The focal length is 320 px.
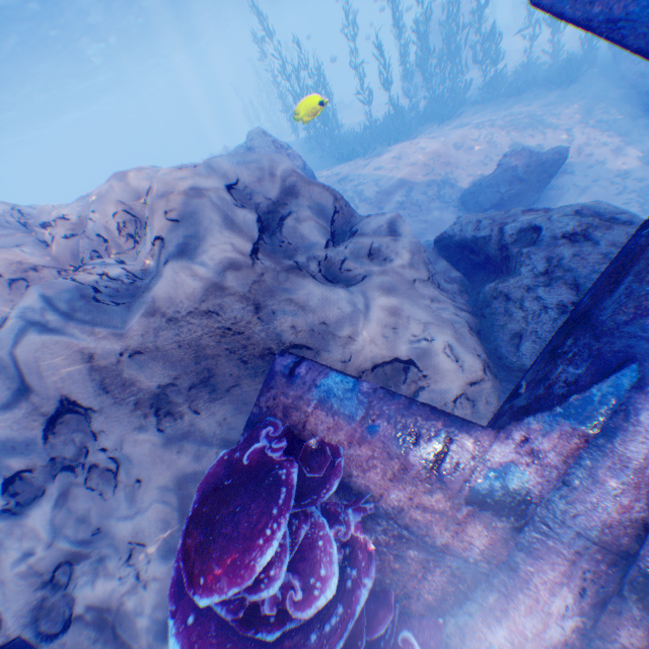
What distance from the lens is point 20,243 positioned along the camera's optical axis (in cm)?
571

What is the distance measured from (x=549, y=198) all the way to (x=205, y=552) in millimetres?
12499

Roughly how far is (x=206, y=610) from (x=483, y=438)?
8.24 ft

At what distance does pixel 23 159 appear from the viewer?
61812 millimetres

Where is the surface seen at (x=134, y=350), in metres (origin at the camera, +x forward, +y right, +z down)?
(3.74, -2.19, 0.30)

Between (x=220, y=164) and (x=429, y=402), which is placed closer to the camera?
(x=429, y=402)

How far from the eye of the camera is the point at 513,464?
2.25 m

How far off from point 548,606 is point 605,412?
1.29 metres

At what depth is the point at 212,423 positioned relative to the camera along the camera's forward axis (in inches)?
161

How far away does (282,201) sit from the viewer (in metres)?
4.71

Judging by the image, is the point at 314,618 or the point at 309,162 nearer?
the point at 314,618

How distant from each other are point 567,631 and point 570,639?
5cm

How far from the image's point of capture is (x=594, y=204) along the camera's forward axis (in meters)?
4.48

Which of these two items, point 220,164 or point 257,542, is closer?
point 257,542

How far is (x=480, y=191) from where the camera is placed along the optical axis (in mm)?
10094

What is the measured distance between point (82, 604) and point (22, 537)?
99cm

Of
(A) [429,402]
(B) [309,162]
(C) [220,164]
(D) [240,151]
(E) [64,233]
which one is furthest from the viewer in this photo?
(B) [309,162]

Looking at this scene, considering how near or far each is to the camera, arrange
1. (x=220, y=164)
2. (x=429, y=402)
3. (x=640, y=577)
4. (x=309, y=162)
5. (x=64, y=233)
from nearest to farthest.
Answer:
1. (x=640, y=577)
2. (x=429, y=402)
3. (x=220, y=164)
4. (x=64, y=233)
5. (x=309, y=162)

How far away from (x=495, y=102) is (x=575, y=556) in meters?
19.7

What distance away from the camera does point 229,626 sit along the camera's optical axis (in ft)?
7.91

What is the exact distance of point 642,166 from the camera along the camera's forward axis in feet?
33.4

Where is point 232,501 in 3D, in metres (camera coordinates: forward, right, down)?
(2.38, -0.67, 1.30)

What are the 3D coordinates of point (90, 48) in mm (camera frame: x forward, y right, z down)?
(27031, -19471, -23019)
